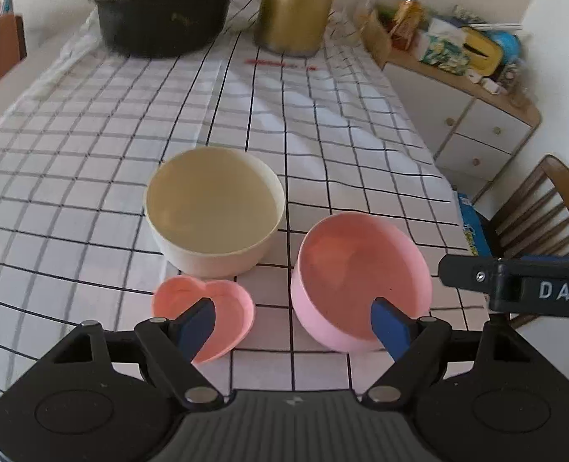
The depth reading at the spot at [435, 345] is 3.0 in.
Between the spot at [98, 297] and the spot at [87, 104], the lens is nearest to the spot at [98, 297].
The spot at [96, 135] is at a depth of 12.7 in.
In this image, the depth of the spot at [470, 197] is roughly 39.7 in.
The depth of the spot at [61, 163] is 11.3 in.
